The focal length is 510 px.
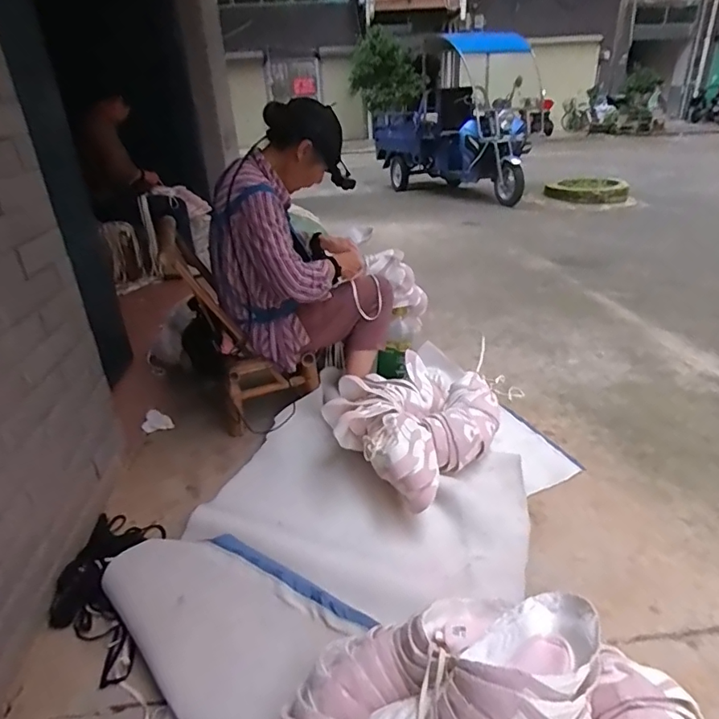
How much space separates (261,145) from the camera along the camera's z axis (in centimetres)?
139.1

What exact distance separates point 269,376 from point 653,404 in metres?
1.329

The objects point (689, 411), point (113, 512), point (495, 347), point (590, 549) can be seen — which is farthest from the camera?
point (495, 347)

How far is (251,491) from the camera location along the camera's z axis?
132.2cm

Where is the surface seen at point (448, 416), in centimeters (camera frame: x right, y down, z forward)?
(24.0, 15.3, 136.4)

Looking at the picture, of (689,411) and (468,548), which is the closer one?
(468,548)

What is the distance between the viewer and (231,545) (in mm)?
1074

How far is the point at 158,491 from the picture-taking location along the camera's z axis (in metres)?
1.322

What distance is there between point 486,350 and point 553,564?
3.650ft

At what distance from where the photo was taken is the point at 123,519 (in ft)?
4.045

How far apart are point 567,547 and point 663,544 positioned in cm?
24.4

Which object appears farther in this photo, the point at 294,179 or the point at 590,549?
the point at 294,179

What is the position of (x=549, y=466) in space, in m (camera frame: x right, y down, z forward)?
(0.535, 0.302, 1.421)

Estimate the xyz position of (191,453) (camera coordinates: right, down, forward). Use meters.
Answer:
(-0.502, 0.279, 1.505)

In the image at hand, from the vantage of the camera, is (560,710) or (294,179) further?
(294,179)

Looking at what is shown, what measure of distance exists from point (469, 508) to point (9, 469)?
972 millimetres

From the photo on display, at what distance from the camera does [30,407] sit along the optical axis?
1004 mm

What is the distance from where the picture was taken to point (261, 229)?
128.7 cm

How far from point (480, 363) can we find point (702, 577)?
1.039 metres

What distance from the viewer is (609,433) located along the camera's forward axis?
1553 millimetres

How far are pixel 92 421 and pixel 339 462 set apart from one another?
0.634m

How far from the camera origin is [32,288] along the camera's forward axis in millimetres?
1037

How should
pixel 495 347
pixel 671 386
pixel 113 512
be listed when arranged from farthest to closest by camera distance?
pixel 495 347 → pixel 671 386 → pixel 113 512
